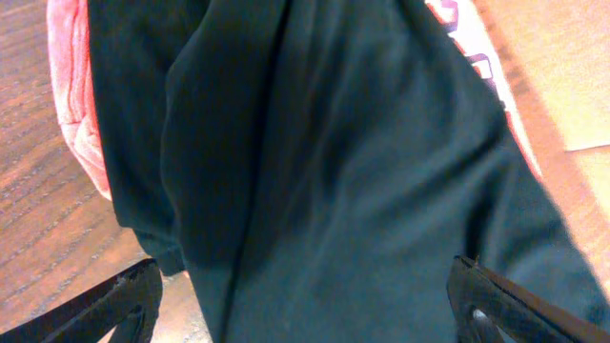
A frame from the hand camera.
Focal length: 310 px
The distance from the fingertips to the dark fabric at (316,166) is 3.5 inches.
